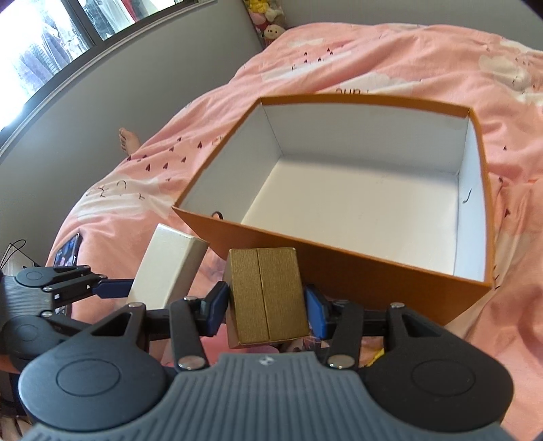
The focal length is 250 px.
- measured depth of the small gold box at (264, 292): 13cm
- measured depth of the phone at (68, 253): 31cm
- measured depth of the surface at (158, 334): 9cm
